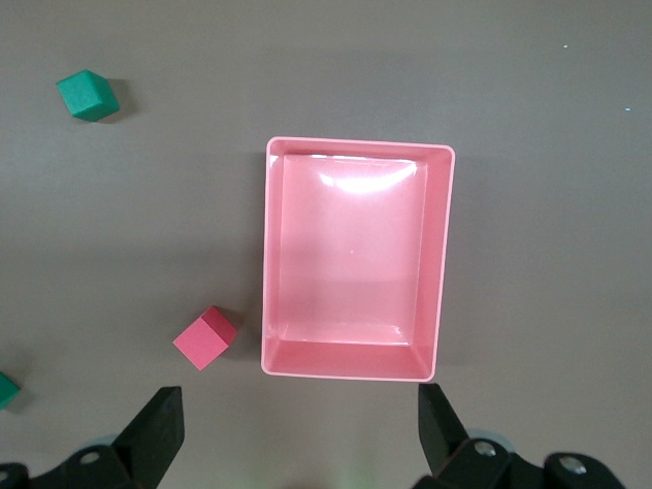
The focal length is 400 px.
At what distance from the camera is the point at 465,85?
585 millimetres

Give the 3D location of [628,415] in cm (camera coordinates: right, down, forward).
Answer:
(50.6, 28.5, 65.8)

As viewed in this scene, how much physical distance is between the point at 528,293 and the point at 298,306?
0.37m

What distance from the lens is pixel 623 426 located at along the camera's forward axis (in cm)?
66.1

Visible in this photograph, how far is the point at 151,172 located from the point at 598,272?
71.6 centimetres

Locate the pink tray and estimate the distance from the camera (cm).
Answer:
[359, 144], 51.2 cm

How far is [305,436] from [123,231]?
45.0 centimetres

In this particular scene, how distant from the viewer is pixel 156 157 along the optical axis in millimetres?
607

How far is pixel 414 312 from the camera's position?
2.080 feet

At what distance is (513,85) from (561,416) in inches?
21.33

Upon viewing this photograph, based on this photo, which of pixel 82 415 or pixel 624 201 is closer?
pixel 624 201

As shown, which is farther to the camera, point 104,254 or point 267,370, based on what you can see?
point 104,254

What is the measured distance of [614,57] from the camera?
576 millimetres

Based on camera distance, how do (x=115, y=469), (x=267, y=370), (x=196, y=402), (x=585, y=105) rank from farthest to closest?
(x=196, y=402), (x=585, y=105), (x=267, y=370), (x=115, y=469)

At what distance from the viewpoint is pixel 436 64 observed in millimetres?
581

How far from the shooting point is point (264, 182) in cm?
61.0

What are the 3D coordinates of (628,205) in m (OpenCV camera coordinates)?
(0.466, -0.060, 0.607)

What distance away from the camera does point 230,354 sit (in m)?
0.65
